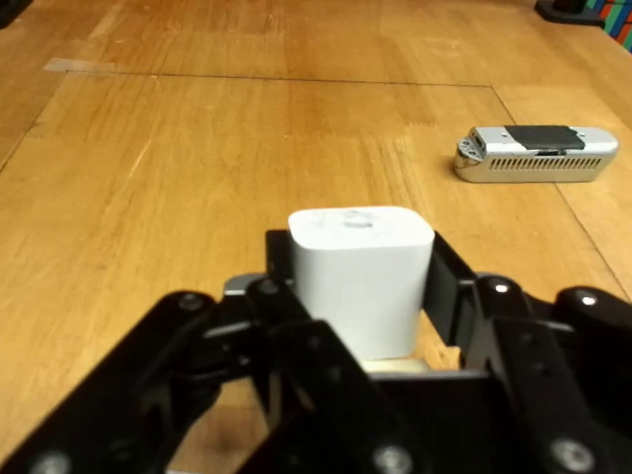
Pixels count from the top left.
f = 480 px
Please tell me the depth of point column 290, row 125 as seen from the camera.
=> That's 33.0 cm.
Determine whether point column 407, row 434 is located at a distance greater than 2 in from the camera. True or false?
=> True.
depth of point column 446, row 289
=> Maybe 15.0 cm.
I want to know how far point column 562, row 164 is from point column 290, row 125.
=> Close to 17.0 cm.
